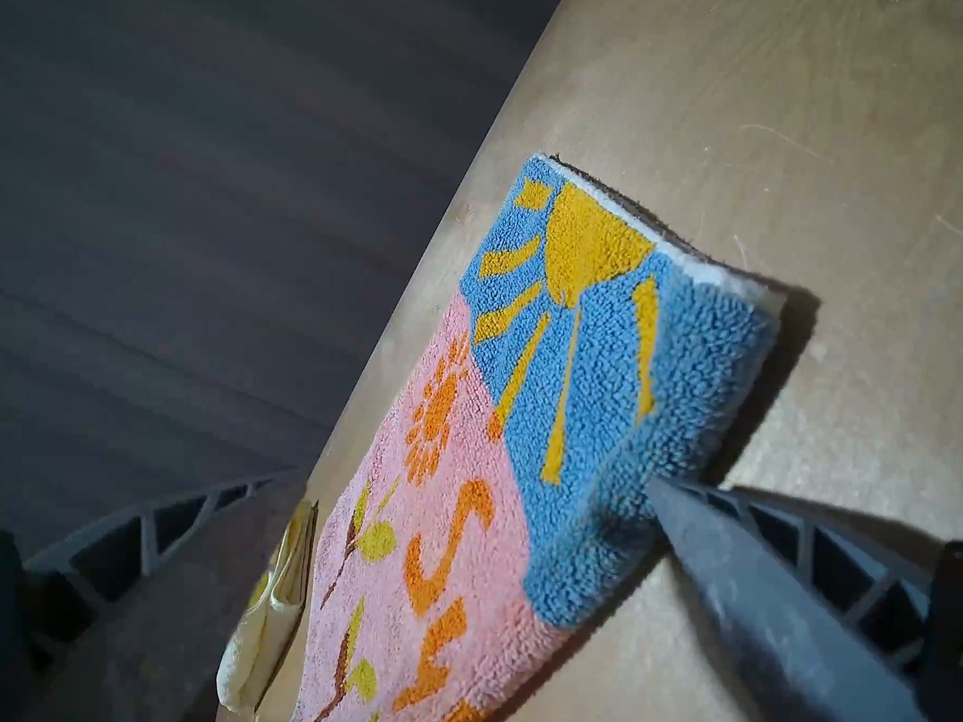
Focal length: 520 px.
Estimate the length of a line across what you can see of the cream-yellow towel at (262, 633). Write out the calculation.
True span ≈ 21.3 cm
Edge pixels: (228, 708), (315, 521)
Apparent span = √((315 − 228)² + (708 − 521)²) = 206 px
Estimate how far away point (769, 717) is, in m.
0.065
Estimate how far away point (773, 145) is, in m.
0.159
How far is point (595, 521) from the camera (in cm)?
13.7
